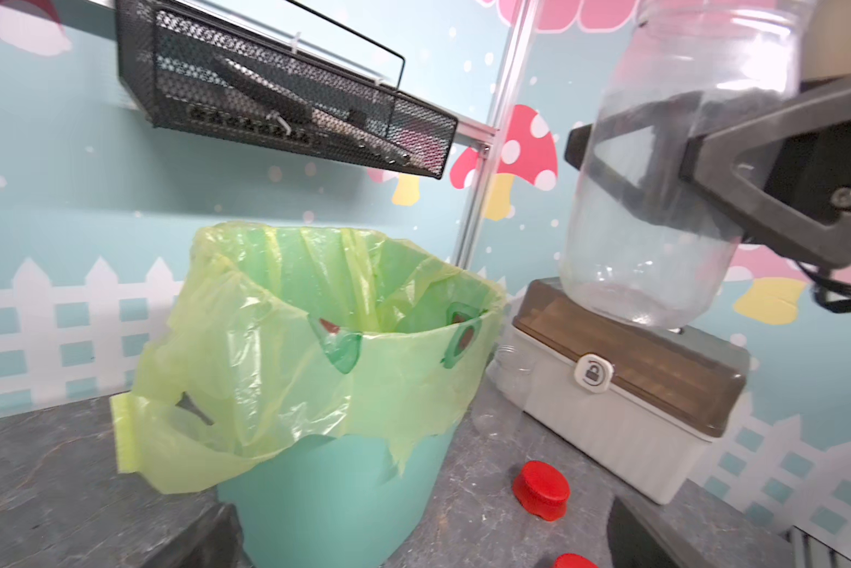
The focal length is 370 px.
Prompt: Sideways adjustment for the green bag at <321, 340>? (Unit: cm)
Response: 5.1 cm left.

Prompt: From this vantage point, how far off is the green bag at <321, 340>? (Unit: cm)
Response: 19.1 cm.

